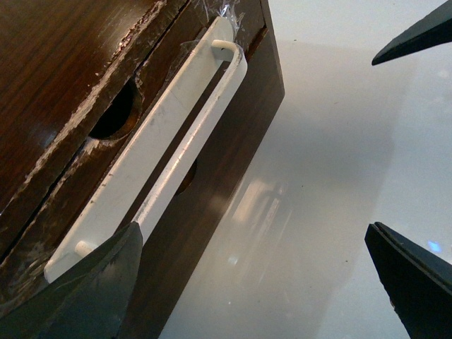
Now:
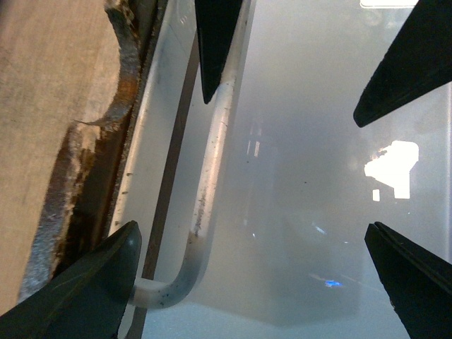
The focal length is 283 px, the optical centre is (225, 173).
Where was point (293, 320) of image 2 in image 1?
out of view
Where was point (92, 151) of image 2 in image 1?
moved
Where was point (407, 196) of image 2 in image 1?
out of view
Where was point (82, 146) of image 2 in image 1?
moved
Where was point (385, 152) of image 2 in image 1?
out of view
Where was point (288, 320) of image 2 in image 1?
out of view
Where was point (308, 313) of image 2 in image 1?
out of view
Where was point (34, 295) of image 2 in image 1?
on the gripper
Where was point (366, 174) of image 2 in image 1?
out of view
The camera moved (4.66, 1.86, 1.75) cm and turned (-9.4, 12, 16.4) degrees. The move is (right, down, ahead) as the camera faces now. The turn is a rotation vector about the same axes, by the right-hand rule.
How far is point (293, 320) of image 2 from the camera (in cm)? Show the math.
Match in image 1: out of view, so can't triangulate
Depth by eye ~ 23.9 cm
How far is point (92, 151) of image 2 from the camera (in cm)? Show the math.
Match in image 1: it moved, so can't triangulate
Depth by eye ~ 9.0 cm
